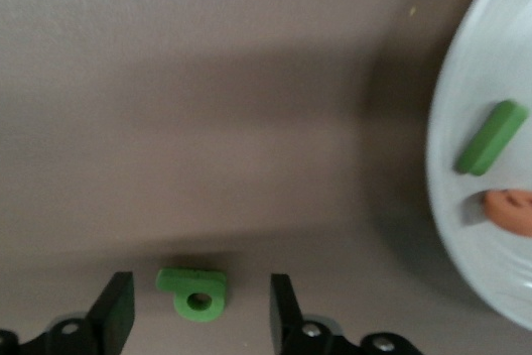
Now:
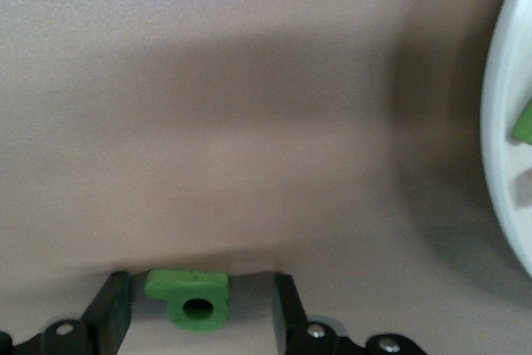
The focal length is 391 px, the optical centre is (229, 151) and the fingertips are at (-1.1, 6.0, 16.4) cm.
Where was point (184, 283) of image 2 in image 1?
[188, 280]
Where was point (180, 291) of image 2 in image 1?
[185, 287]
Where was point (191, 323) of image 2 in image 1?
[193, 313]
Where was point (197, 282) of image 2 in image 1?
[200, 280]
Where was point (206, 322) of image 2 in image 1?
[205, 312]
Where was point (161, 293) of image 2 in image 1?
[168, 288]
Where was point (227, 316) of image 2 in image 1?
[223, 307]
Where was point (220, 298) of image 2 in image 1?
[218, 292]
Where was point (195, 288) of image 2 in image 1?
[197, 284]
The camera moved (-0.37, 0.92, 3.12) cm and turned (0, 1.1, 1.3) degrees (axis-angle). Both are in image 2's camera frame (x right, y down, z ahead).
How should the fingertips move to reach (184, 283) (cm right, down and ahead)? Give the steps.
In image 1: (188, 280)
Lens distortion: small
Without the rotation = (188, 280) rotated by (0, -1.1, -1.3) degrees = (183, 281)
Shift in y = 281 - 283 = -2 px, too small to triangulate
Depth ≈ 14.6 cm
Right of the camera = (x - centre x) · depth / focal length = (184 - 229) · 14.6 / 391 = -1.7 cm
Down from the camera = (y - centre y) · depth / focal length = (283 - 151) · 14.6 / 391 = 4.9 cm
Offset = (right, down, depth) - fingertips = (-1.7, 4.9, 14.6) - (-1.1, 6.0, 16.4) = (-0.6, -1.1, -1.8) cm
Between the fingers? maybe
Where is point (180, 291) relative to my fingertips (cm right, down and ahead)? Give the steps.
In image 1: (185, 287)
Lens distortion: small
Without the rotation = (185, 287) rotated by (0, -1.1, -1.3) degrees = (180, 288)
Shift in y = 288 - 291 = -3 px, too small to triangulate
Depth ≈ 14.7 cm
Right of the camera = (x - centre x) · depth / focal length = (180 - 229) · 14.7 / 391 = -1.8 cm
Down from the camera = (y - centre y) · depth / focal length = (291 - 151) · 14.7 / 391 = 5.3 cm
Offset = (right, down, depth) - fingertips = (-1.8, 5.3, 14.7) - (-1.1, 6.0, 16.4) = (-0.7, -0.7, -1.7) cm
Between the fingers? yes
